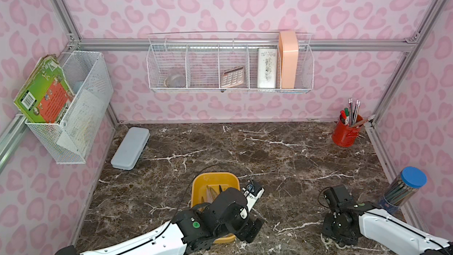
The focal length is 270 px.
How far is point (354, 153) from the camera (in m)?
1.121
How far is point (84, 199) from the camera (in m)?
1.039
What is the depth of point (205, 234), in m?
0.553
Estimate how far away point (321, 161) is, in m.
1.095
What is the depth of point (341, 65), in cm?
106.6
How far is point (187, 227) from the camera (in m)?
0.552
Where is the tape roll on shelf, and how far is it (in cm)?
(174, 80), 94.6 cm
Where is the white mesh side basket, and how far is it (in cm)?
(61, 99), 79.5 cm
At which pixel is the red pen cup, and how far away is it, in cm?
(344, 136), 112.9 cm
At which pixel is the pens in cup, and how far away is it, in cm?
(349, 116), 110.5 cm
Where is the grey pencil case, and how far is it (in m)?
(132, 144), 1.133 m
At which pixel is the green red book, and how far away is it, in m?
(44, 97), 0.729 m
